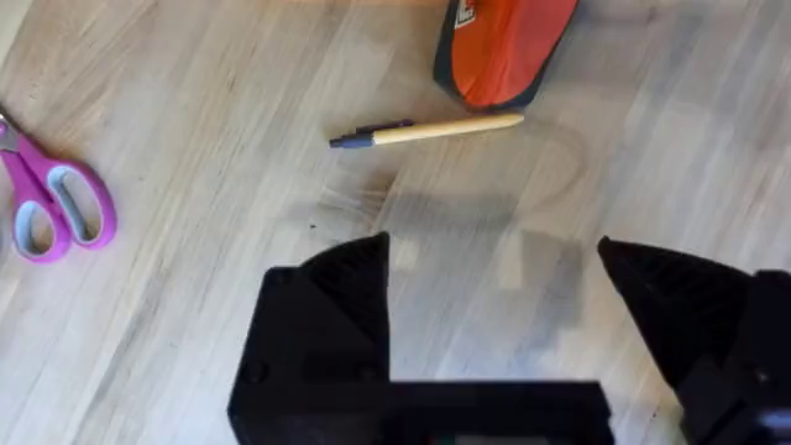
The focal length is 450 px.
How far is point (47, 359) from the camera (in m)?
0.35
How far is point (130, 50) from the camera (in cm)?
35.4
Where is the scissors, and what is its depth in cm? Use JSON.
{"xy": [56, 203], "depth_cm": 34.3}
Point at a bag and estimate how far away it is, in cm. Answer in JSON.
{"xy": [507, 50], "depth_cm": 27.2}
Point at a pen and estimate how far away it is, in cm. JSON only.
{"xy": [425, 130], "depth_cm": 33.6}
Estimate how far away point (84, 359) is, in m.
0.34
